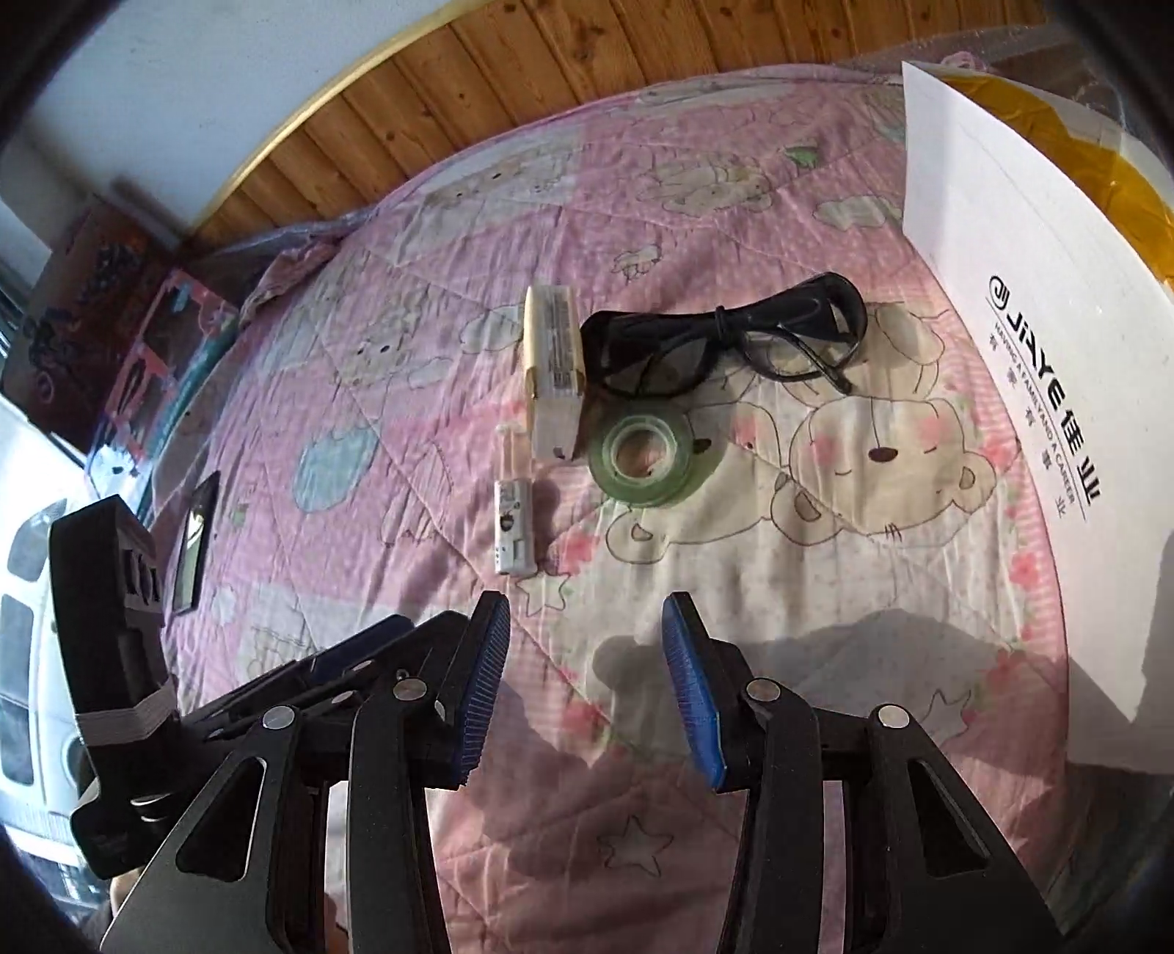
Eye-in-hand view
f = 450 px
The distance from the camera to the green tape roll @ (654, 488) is 19.4 cm.
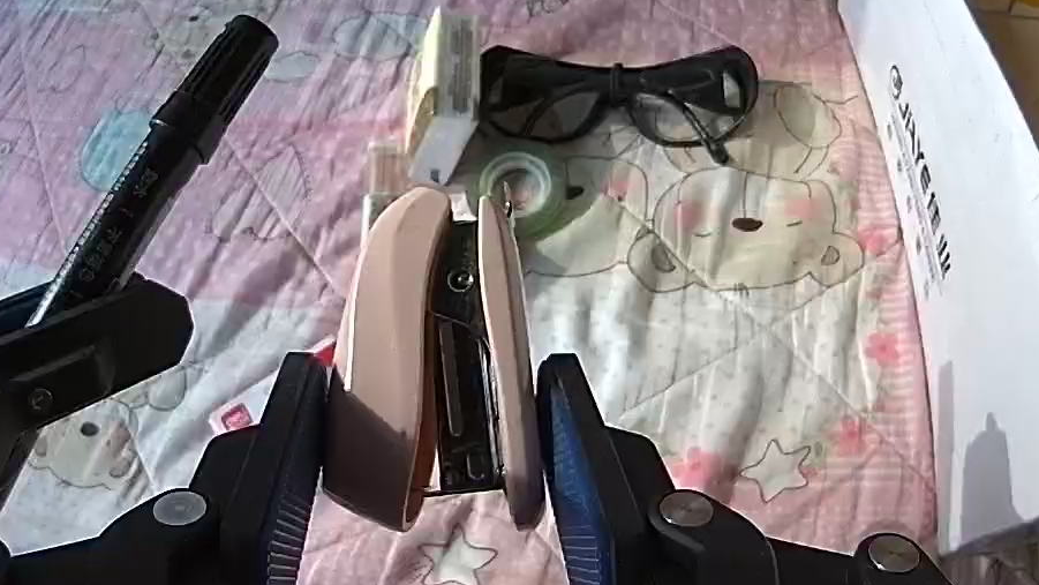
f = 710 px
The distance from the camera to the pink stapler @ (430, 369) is 11.4 cm.
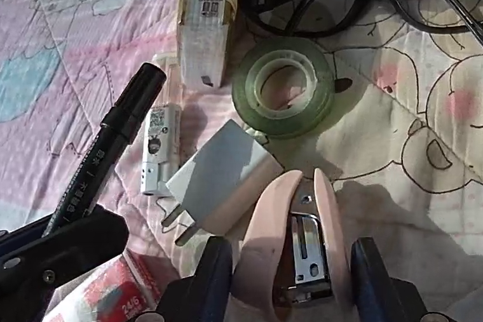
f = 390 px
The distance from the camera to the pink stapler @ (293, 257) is 11.0 cm.
